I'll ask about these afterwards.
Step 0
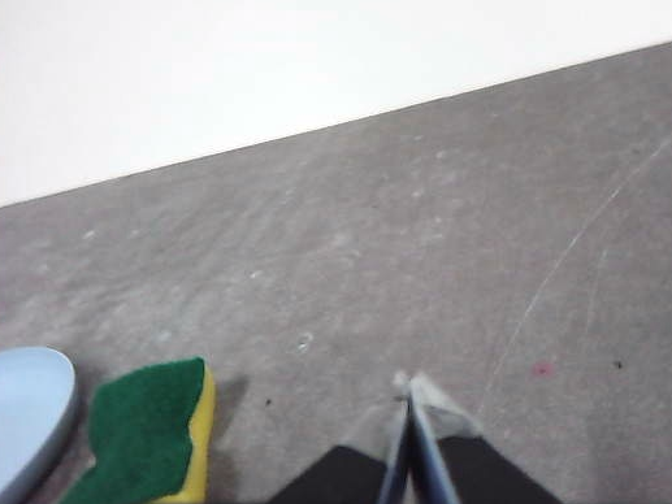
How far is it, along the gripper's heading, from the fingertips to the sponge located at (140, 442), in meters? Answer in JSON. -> {"estimate_m": 0.129}
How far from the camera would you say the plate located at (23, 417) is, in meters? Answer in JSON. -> {"estimate_m": 0.389}
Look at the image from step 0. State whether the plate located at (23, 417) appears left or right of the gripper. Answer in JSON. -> {"estimate": "left"}
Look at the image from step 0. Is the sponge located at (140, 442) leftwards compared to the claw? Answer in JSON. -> {"estimate": true}
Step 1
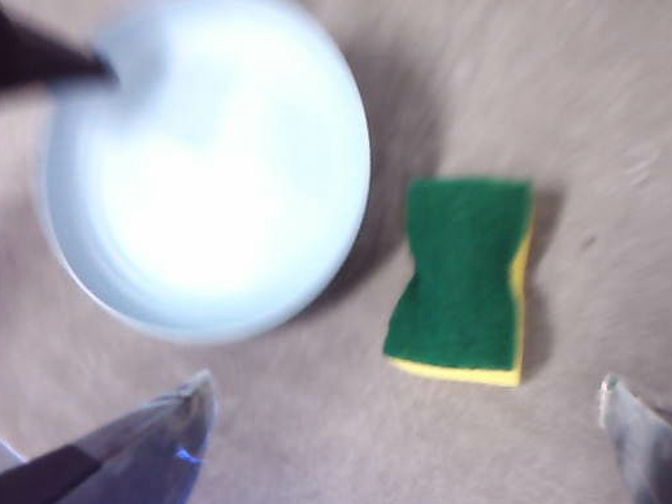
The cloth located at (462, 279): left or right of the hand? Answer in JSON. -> {"estimate": "right"}
